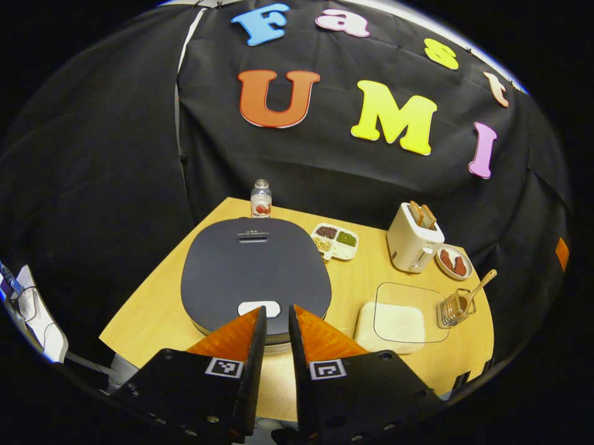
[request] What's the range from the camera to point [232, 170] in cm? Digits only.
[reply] 75.8
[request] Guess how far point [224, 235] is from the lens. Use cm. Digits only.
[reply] 32.3
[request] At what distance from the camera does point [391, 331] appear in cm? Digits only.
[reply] 32.5
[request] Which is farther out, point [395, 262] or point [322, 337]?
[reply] point [395, 262]
